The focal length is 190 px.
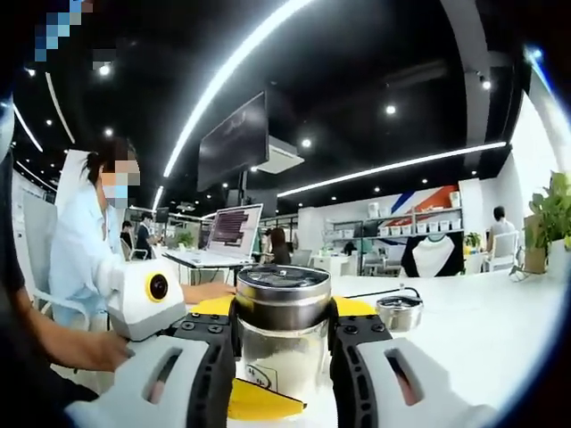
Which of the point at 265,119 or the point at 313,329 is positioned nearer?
the point at 313,329

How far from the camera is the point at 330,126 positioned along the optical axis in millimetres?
3006

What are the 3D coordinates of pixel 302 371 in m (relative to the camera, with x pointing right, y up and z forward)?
(0.011, -0.089, 0.078)

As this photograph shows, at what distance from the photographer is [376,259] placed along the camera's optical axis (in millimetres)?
4138

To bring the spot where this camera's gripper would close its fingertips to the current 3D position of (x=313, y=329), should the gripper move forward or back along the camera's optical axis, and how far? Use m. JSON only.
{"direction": "back", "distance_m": 0.043}

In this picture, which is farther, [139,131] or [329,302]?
[139,131]

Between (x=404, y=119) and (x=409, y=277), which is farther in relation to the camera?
(x=404, y=119)

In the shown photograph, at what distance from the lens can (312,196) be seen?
577.4 cm

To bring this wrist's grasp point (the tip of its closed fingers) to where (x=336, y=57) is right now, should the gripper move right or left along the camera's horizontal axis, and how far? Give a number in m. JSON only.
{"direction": "right", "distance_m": 0.638}

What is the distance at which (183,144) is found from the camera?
2783 millimetres

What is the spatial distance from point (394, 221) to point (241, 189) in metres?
4.921

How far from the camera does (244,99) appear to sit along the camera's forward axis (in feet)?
8.151

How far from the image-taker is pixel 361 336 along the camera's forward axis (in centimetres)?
6.1

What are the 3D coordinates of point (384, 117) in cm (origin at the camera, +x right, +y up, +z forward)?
(169.6, 161.2, 251.2)

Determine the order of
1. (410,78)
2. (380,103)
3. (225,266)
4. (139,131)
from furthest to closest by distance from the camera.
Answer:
(139,131), (380,103), (410,78), (225,266)

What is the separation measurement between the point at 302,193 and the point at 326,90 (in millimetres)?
3583

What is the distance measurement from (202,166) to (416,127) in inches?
138.04

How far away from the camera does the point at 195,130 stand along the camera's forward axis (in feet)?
10.339

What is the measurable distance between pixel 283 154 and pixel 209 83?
1.749 m

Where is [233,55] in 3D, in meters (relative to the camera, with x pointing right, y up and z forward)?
(-0.461, 1.459, 1.234)

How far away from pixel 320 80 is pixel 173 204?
6306 millimetres

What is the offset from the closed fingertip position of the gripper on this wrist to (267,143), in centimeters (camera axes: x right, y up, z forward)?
(-7.1, 31.9, 54.1)

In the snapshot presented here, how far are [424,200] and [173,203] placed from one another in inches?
322.60

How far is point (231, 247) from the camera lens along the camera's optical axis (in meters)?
0.802

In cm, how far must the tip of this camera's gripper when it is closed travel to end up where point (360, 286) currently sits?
80.6

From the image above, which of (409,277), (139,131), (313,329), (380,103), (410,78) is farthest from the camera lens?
(139,131)

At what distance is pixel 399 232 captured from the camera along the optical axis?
4.314 meters
